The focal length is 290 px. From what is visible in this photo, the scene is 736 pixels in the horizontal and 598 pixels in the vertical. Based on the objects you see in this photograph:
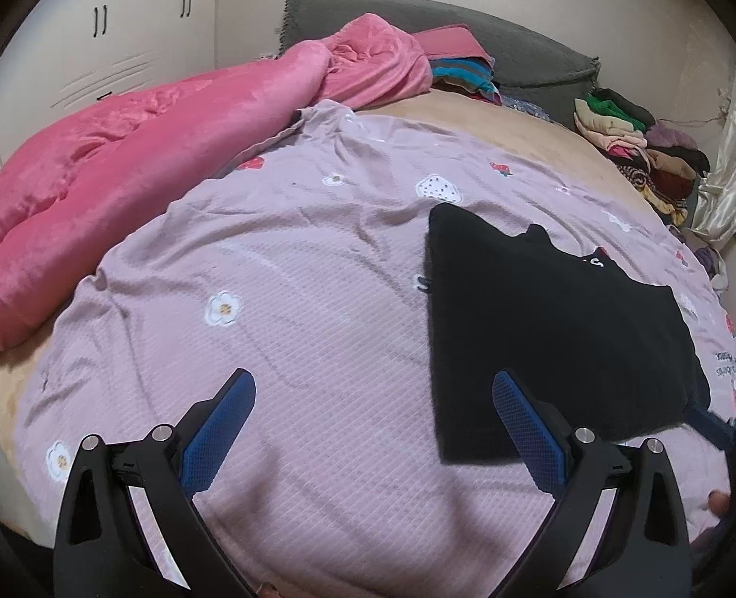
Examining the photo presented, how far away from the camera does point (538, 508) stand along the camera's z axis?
0.132m

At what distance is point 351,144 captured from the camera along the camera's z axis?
0.428m

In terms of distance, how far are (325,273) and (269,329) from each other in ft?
0.229

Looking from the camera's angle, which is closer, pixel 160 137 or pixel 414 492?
pixel 414 492

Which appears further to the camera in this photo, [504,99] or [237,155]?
[504,99]

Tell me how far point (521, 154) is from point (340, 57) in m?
0.788

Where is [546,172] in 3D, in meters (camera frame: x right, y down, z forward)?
(0.393, -0.277, 0.516)

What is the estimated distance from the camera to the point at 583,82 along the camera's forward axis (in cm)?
112.6

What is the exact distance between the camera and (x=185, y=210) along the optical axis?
0.876 ft

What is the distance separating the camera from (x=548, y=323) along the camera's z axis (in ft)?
0.704

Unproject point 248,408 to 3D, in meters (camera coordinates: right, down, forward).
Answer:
(-0.049, 0.045, 0.107)

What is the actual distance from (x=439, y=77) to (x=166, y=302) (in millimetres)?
1549

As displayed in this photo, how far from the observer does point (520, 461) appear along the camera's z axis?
0.160m

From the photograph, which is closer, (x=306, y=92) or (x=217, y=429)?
(x=217, y=429)

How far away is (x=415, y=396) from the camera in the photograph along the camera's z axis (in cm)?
19.1

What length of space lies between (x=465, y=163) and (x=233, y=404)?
47.3cm

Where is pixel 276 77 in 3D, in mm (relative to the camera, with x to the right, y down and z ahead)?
(-177, -420, 424)

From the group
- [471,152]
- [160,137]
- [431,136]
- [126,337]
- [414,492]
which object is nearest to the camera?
[414,492]

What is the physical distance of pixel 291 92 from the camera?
0.444 m

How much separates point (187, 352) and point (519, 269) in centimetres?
28.8

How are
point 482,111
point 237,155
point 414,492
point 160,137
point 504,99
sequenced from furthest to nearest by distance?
point 504,99 → point 482,111 → point 237,155 → point 160,137 → point 414,492

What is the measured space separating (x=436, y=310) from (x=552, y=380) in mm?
107

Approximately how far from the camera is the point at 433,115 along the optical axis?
0.771 metres
